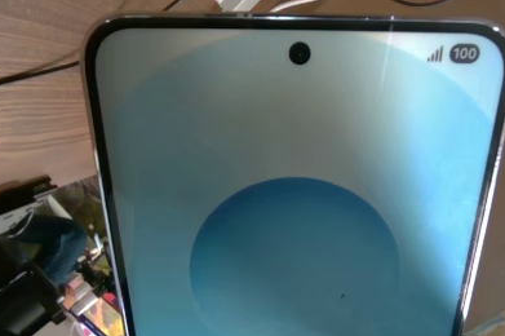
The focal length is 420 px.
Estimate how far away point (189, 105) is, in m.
0.075
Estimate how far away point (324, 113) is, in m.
0.074
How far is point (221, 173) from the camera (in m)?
0.079
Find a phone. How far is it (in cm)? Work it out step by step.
Location: (297, 132)
Endpoints: (109, 229), (483, 229)
Size in the image = 483 − 109 = 374 px
Real size ≈ 7.3 cm
Depth = focal length × real size / size in the image = 420 × 7.3 / 374 = 8.2 cm
